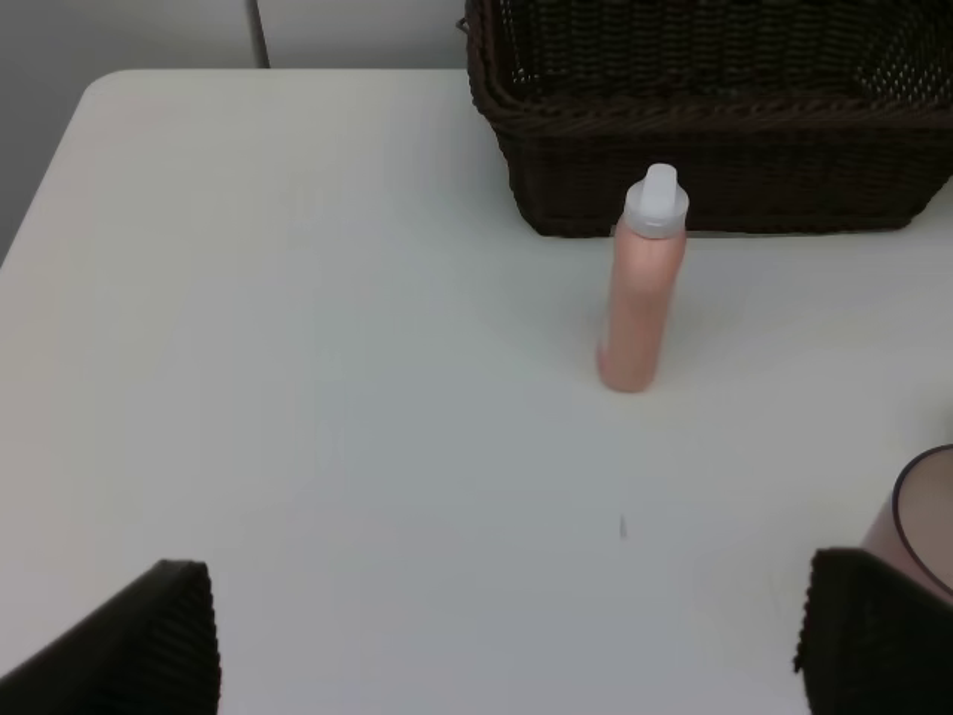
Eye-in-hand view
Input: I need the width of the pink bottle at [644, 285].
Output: 0.028 meters.
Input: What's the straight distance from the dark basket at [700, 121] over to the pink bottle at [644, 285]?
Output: 0.108 meters.
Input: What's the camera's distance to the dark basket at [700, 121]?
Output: 0.459 meters.
